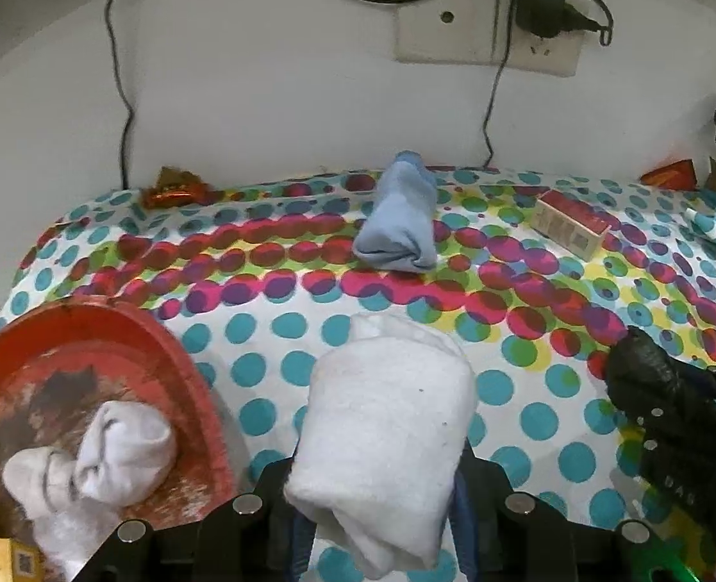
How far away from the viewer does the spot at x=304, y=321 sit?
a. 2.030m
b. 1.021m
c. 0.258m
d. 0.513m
c
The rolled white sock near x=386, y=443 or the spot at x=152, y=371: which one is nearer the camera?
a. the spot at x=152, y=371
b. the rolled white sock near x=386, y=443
b
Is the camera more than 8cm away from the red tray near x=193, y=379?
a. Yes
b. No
a
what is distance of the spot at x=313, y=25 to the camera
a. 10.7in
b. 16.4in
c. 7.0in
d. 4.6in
a
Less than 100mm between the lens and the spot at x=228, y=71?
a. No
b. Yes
a
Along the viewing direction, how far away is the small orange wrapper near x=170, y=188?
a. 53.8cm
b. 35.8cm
b
